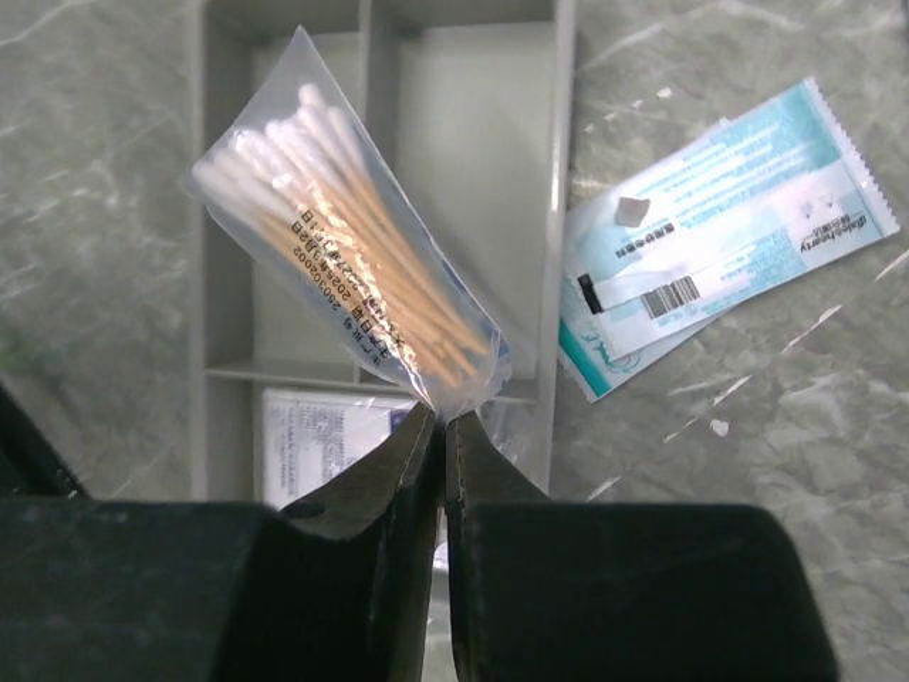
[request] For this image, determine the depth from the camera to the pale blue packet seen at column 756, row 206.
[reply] 0.197 metres
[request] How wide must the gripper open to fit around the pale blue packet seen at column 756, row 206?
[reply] 0.059 metres
